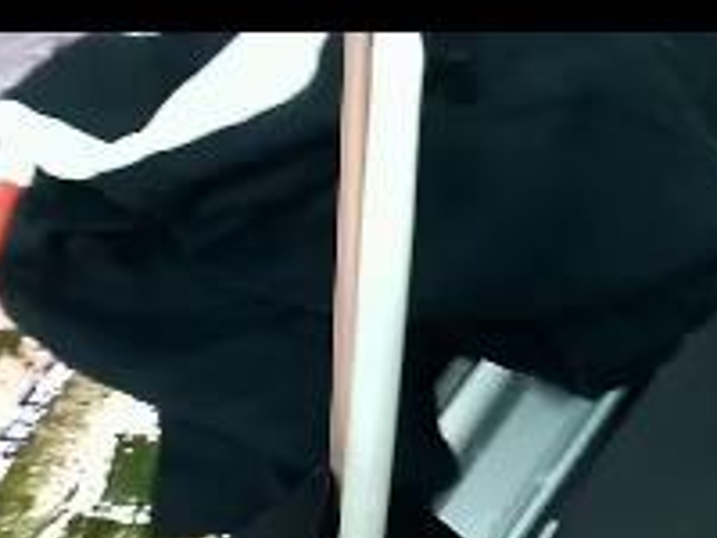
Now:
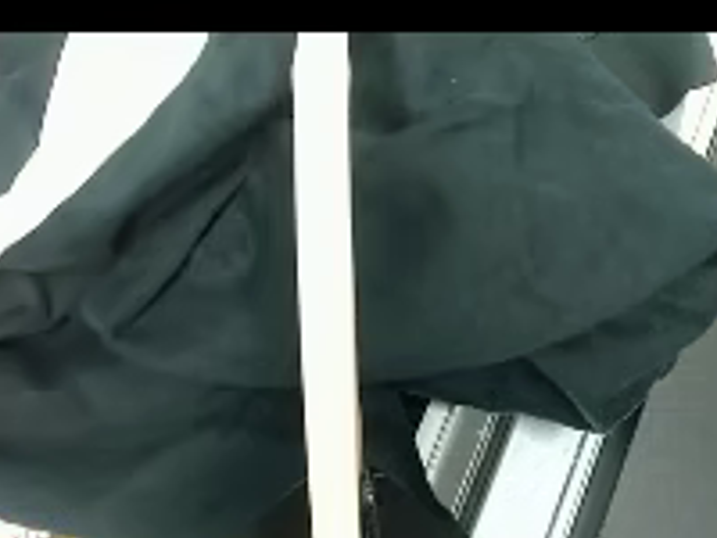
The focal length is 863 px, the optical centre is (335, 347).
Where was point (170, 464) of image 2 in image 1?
[222, 356]
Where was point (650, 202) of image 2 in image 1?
[675, 203]
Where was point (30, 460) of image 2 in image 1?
[110, 331]
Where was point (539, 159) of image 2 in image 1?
[587, 151]
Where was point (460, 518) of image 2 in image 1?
[463, 458]
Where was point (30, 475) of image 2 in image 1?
[107, 342]
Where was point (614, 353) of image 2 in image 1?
[616, 330]
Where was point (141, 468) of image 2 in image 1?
[198, 354]
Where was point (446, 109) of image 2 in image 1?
[516, 93]
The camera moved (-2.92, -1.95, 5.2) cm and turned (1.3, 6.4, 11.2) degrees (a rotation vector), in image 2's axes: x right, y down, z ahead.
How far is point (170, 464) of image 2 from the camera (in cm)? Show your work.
In image 1: (222, 356)
Lens distortion: small
With the camera's turn undone = (222, 356) rotated by (-1.3, -6.4, -11.2) degrees = (129, 408)
Disparity in y = 408 - 464 = -56 px
Pixels from centre = 408 - 347 = 61 px
Depth = (focal length * move down - pixels from centre * move ahead) / disparity = (863 * (-1.95) - 61 * 5.2) / (-56) = (-1682.85 - 317.2) / (-56) = -2000.05 / (-56) = 35.7 cm
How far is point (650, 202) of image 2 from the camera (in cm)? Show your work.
In image 1: (675, 203)
Lens distortion: small
With the camera's turn undone = (675, 203) rotated by (-1.3, -6.4, -11.2) degrees = (537, 176)
Disparity in x = 537 - 650 = -113 px
Pixels from centre = 537 - 335 = 202 px
Depth = (focal length * move right - pixels from centre * move ahead) / disparity = (863 * (-2.92) - 202 * 5.2) / (-113) = (-2519.96 - 1050.4) / (-113) = -3570.36 / (-113) = 31.6 cm
